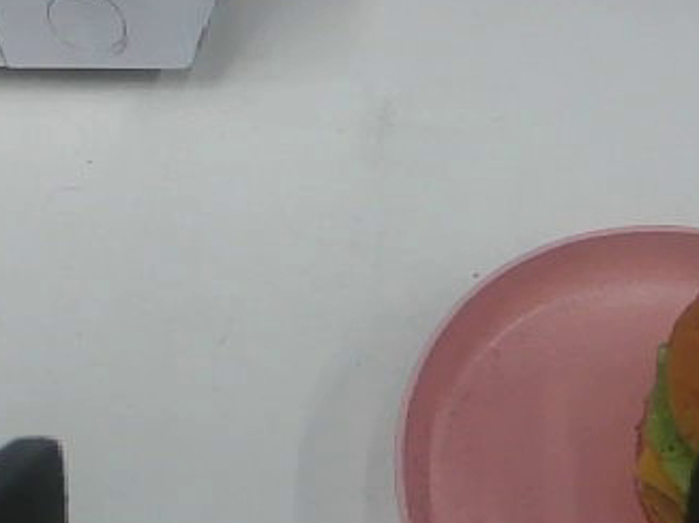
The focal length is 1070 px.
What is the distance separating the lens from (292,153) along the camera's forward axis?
19.73 inches

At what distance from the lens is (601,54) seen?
0.538 m

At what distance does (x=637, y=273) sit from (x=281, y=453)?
0.161 meters

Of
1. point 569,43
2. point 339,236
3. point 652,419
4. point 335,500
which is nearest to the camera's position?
point 652,419

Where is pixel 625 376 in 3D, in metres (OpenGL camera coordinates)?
(0.106, -0.044, -0.411)

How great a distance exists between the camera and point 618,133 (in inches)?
19.67

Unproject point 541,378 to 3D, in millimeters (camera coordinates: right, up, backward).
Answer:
(74, -45, -412)

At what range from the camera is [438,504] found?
0.381 m

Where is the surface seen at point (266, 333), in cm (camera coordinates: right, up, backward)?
(-3.3, -2.9, -43.5)

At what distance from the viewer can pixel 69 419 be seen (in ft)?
1.360

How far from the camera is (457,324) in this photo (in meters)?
0.410

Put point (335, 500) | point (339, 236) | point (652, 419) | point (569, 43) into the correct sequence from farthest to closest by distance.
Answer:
1. point (569, 43)
2. point (339, 236)
3. point (335, 500)
4. point (652, 419)

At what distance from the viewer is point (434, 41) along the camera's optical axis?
0.549m

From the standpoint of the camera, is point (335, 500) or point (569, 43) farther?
point (569, 43)

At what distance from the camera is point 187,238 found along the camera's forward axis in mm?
470

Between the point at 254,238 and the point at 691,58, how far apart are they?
0.790 ft

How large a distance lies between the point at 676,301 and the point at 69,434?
0.244m

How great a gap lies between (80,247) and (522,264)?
0.191 metres

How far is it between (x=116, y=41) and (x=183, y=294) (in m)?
0.136

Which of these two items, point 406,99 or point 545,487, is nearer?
point 545,487

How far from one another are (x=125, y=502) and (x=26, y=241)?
14.1cm

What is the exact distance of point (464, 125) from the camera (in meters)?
0.509

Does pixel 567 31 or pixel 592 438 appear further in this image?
pixel 567 31
